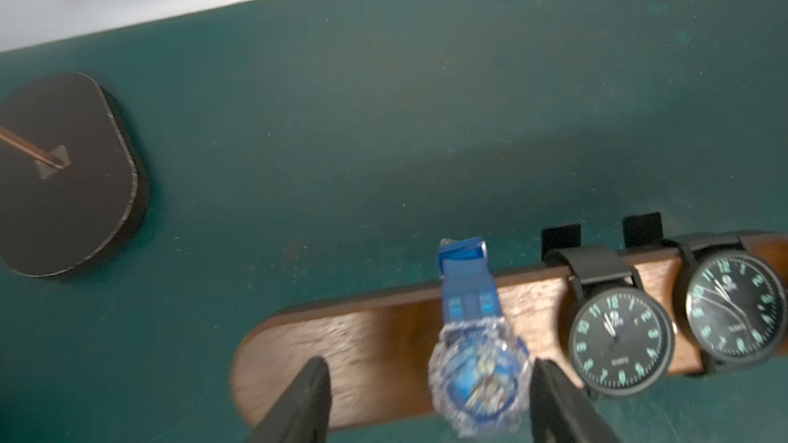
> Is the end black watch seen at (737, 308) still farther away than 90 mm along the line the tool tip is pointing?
no
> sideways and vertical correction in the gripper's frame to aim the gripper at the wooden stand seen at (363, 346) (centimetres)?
Shift 2.6 cm to the left and 3.9 cm down.
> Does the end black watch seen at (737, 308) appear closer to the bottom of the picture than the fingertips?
No.
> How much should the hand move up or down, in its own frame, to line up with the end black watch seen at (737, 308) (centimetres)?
It's 2.2 cm down.
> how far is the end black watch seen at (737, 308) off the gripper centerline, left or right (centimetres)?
Something like 11.7 cm to the right.
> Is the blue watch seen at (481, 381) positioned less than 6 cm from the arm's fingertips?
yes
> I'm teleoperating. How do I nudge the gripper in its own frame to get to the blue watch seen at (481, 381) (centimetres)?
Measured from the fingertips in the end effector's frame, the blue watch seen at (481, 381) lies 1.8 cm to the right, 3.6 cm down and 2.6 cm forward.
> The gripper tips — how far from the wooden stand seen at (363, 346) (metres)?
I'd put it at 0.063 m.
